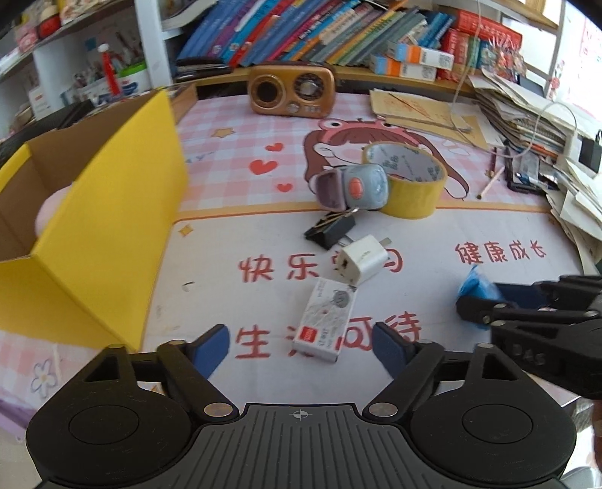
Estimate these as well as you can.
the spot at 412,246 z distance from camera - 24 centimetres.
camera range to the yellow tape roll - 23 centimetres.
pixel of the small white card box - 325,320
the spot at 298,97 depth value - 37 centimetres.
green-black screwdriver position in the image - Not in this picture.
